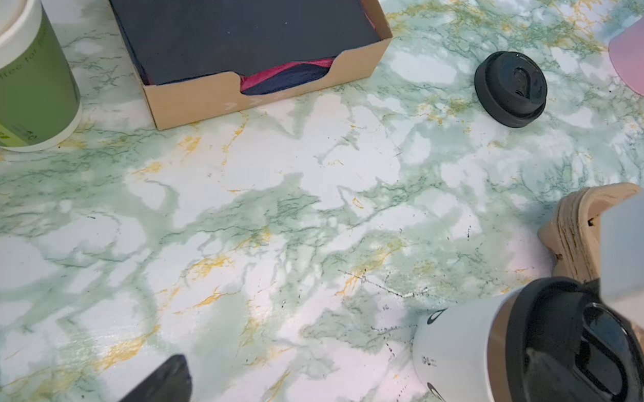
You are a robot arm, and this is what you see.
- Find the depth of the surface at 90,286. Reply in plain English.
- Roughly 24.8 cm from the viewpoint.
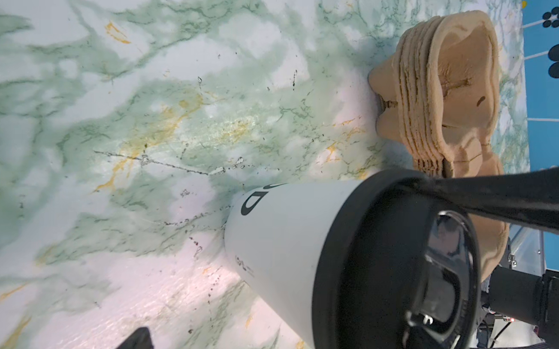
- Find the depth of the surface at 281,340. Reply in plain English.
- Roughly 22.0 cm from the viewpoint.
